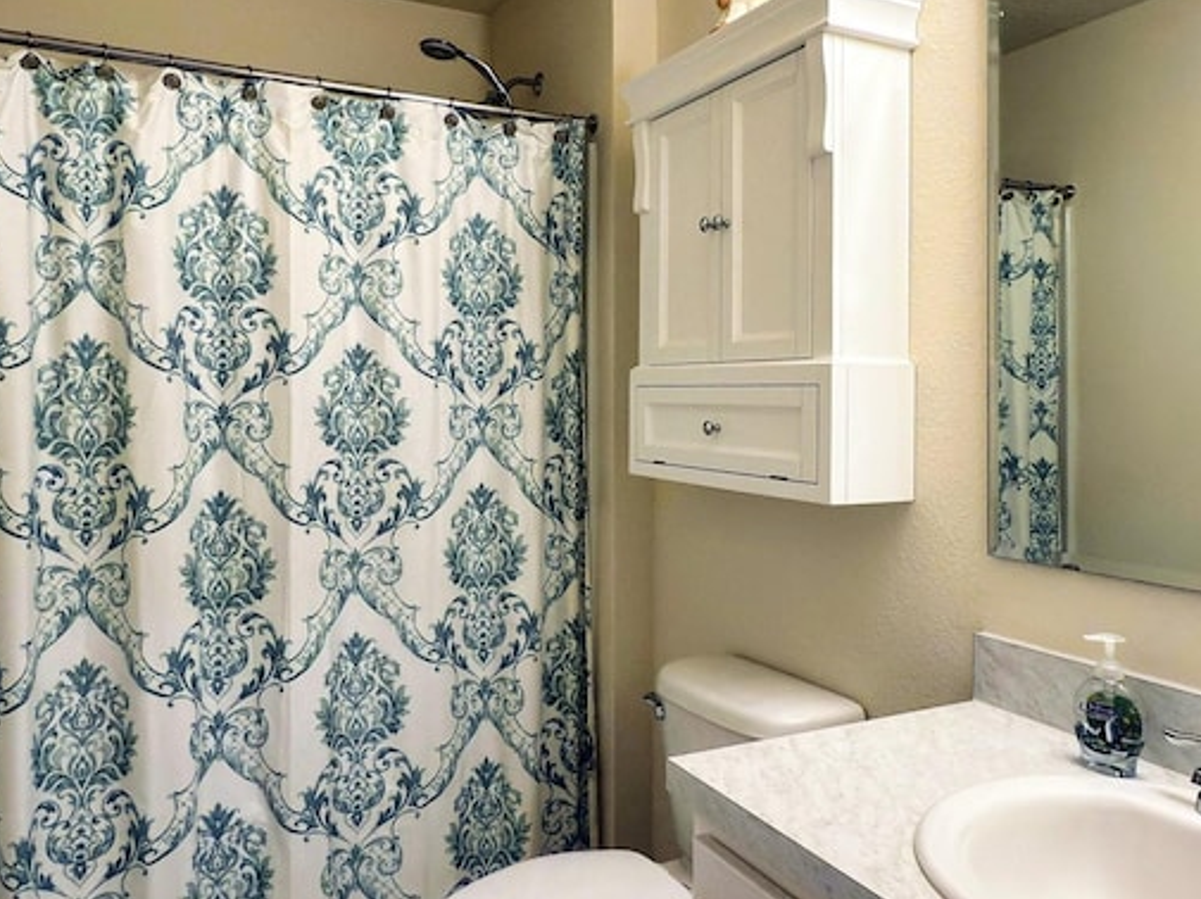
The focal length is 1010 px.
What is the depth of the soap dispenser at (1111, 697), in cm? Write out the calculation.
Edge pixels: (1109, 632), (1109, 774)
Actual size ≈ 16.5 cm
Apparent size = 774 - 632 = 142 px
Distance = focal length * actual size / apparent size = 1010 * 16.5 / 142 = 117.4 cm
